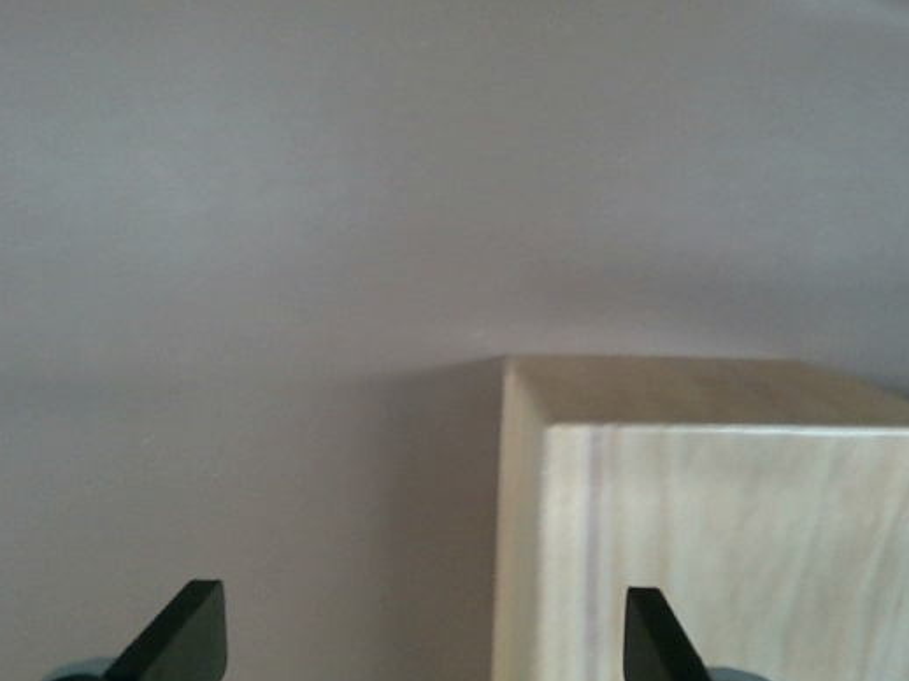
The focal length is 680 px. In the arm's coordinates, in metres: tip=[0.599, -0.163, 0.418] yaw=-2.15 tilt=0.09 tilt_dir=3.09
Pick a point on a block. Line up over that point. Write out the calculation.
Block: pixel (792, 501)
Going straight down, the gripper lands at: (433, 359)
Error right in the picture: about 0.210 m
Error up in the picture: about -0.058 m
Picture right, in the arm's axes = (cos(yaw), sin(yaw)) = (cos(-2.15), sin(-2.15)) = (-0.547, -0.837)
Picture up, in the arm's axes = (-sin(yaw), cos(yaw)) = (0.837, -0.547)
Move = error right * picture right + error up * picture up = 0.210 * (-0.547, -0.837) + (-0.058) * (0.837, -0.547) = (-0.163, -0.144) m
Target = tip + move = (0.599, -0.163) + (-0.163, -0.144) = (0.436, -0.307) m
Distance to move = sqrt((-0.163)^2 + (-0.144)^2) = 0.217 m
Lined up before moving (within 0.02 m)? 0.217 >= 0.02, so no
